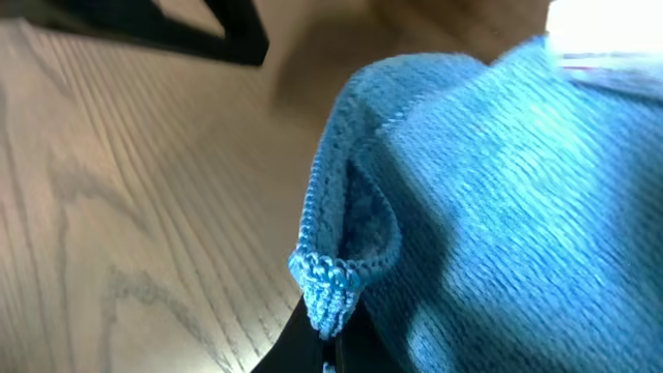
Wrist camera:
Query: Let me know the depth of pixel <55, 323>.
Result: 19.7 centimetres
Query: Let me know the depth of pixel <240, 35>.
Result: 13.8 centimetres
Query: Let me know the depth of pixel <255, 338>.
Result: 15.9 centimetres
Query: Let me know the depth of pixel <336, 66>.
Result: 19.5 centimetres
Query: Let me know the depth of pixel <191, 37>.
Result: 11.2 centimetres
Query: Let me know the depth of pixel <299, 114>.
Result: 19.2 centimetres
